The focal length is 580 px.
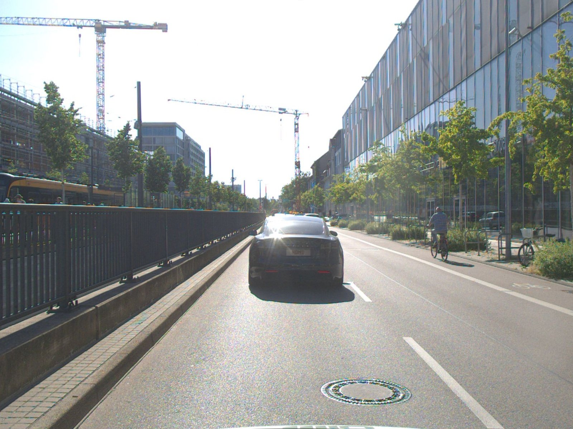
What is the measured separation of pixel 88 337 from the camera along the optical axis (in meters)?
5.76

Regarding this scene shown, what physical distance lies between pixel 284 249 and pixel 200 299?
1.88 m

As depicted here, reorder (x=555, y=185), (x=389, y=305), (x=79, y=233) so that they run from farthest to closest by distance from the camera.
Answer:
1. (x=555, y=185)
2. (x=389, y=305)
3. (x=79, y=233)

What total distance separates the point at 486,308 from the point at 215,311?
4.36 metres

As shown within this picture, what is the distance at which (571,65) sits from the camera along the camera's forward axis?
48.1 ft

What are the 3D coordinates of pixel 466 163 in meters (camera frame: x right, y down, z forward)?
(7.38, -2.01, 23.55)

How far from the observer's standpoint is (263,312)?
8707mm

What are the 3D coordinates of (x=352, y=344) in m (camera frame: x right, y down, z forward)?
(0.73, 1.37, 6.41)

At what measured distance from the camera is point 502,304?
32.1ft

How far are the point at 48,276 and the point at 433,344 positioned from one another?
4.18m

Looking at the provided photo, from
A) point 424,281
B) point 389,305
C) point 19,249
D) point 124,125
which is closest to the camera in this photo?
point 19,249

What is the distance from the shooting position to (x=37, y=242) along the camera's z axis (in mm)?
5081

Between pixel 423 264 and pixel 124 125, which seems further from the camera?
pixel 124 125

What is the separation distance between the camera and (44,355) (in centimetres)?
468

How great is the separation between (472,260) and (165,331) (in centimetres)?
1433

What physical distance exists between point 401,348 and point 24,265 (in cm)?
397

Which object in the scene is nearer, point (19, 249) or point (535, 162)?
point (19, 249)

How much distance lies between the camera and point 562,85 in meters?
14.8

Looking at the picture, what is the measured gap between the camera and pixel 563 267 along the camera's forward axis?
14320 millimetres

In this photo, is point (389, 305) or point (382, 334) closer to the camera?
point (382, 334)

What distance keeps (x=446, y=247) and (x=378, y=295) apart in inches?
388

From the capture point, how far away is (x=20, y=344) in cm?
429

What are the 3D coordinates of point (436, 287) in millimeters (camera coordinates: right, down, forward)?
(3093, 1446, 11867)
